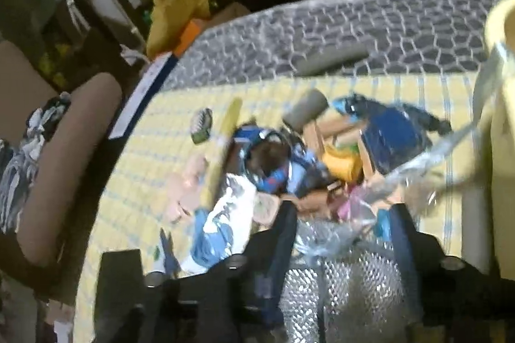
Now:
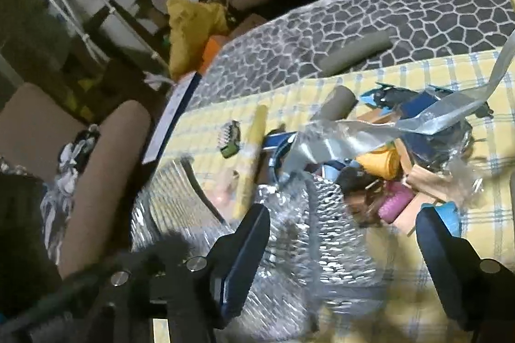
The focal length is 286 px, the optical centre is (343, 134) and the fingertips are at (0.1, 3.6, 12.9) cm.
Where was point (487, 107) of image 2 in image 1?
[449, 127]
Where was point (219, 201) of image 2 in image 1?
[187, 186]
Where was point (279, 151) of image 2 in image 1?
[251, 144]
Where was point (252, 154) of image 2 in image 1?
[223, 143]
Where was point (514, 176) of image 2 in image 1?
[466, 193]
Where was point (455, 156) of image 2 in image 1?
[414, 169]
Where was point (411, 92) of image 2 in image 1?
[380, 105]
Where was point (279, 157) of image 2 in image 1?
[250, 150]
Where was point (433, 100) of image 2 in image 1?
[400, 115]
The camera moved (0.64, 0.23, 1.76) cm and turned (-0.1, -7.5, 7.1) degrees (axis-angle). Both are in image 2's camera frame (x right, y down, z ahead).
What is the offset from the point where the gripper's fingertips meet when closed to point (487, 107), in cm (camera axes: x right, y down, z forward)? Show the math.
Same point in image 1: (449, 127)
Lens distortion: too large to triangulate
Depth by eye: about 24.6 cm
Right of the camera: about 13.7 cm
Down from the camera: about -2.6 cm
Offset = (right, down, depth) - fingertips = (13.7, -2.6, 24.6) - (0.1, 3.6, 12.9) = (13.6, -6.2, 11.7) cm
Would the fingertips close on that exact spot? no
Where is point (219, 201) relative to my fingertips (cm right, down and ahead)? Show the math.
Same point in image 1: (187, 186)
Lens distortion: too large to triangulate
Depth by eye: about 28.4 cm
Right of the camera: about -13.5 cm
Down from the camera: about 7.3 cm
Offset = (right, down, depth) - fingertips = (-13.5, 7.3, 28.4) - (0.1, 3.6, 12.9) = (-13.6, 3.7, 15.5) cm
Would the fingertips close on that exact spot? no
